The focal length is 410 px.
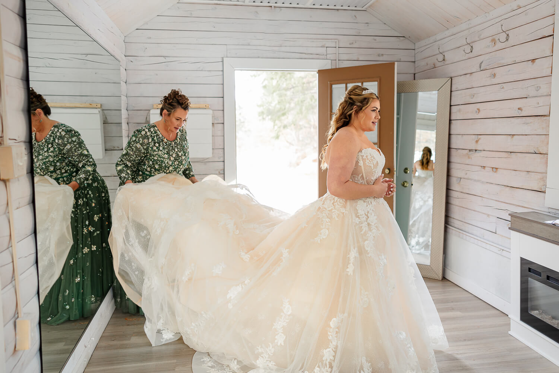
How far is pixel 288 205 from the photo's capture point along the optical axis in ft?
32.1

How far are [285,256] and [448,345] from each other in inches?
53.6

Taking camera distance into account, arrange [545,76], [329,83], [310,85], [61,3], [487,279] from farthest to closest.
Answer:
1. [310,85]
2. [329,83]
3. [487,279]
4. [545,76]
5. [61,3]

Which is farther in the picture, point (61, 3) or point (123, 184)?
point (123, 184)

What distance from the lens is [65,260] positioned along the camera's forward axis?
6.77ft

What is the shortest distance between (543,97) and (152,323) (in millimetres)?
3176

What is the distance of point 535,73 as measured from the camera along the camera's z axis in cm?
296

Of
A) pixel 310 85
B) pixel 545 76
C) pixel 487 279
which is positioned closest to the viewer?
pixel 545 76

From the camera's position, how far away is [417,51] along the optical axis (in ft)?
15.1

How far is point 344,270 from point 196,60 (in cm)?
287

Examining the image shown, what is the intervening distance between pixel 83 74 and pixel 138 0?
4.62ft

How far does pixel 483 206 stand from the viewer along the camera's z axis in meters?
3.59

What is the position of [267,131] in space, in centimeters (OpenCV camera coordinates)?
(-34, -148, 1091)

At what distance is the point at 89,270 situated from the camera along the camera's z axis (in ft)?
8.50

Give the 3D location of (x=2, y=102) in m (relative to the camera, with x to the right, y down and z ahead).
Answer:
(-1.03, -0.31, 1.51)

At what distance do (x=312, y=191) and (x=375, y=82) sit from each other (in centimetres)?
664

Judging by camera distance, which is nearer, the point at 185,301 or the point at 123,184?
the point at 185,301

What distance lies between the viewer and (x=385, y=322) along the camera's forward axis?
2244 mm

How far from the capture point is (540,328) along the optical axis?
2.68 meters

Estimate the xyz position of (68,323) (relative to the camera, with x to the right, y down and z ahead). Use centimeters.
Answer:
(-113, 73, 217)

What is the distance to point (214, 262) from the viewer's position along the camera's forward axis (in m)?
2.54

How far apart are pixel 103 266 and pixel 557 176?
328 cm
